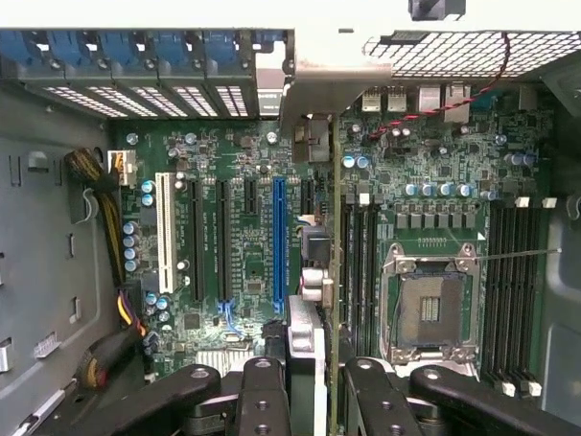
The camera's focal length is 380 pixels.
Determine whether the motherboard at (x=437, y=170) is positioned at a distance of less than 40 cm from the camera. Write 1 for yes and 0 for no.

1

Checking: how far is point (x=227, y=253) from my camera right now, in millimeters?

The camera is 279 mm from point (x=227, y=253).

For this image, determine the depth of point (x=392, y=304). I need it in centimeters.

29.0 cm.

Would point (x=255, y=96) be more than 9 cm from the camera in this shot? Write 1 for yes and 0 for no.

1

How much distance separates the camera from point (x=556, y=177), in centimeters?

Looks like 28.6 cm.

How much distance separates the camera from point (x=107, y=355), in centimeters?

Roughly 21.5 cm.

